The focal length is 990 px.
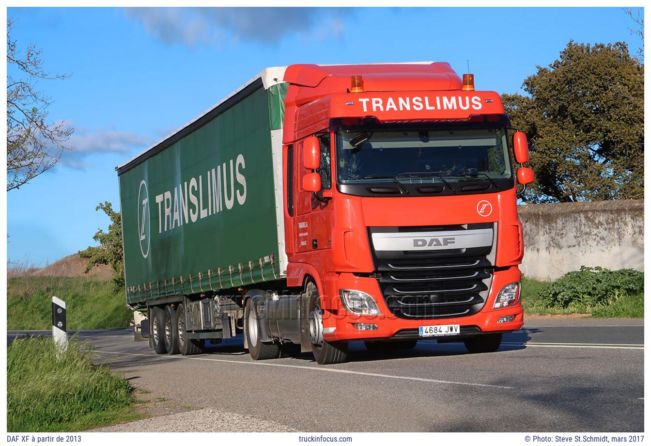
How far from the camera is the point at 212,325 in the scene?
18.5 m

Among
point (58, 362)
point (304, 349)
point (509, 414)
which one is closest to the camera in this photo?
point (509, 414)

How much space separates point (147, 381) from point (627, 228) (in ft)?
59.2

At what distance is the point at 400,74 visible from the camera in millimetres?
14203

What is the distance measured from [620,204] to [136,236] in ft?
44.9

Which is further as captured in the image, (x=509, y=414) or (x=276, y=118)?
(x=276, y=118)

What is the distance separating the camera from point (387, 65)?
50.2 ft

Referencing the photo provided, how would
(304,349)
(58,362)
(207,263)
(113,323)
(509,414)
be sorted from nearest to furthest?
(509,414) → (58,362) → (304,349) → (207,263) → (113,323)

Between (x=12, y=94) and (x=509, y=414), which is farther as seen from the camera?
(x=12, y=94)

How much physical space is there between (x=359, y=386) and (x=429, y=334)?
2.69 metres

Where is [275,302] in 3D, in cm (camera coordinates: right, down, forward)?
(-78, 125, 1547)

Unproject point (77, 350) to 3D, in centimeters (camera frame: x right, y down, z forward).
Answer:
(-335, 171, 1332)

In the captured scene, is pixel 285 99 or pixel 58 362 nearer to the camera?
pixel 58 362

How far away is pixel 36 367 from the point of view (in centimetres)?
1200

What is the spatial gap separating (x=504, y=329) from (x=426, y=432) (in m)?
6.30

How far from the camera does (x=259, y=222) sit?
15797 millimetres

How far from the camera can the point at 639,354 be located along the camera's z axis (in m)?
12.4

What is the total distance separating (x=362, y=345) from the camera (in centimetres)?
1884

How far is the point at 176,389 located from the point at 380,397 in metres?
3.29

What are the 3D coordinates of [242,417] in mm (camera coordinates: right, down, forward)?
(-732, 1720, 8758)

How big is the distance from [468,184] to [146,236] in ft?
36.2

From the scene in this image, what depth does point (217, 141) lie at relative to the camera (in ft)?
58.1

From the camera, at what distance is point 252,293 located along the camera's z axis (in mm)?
16578
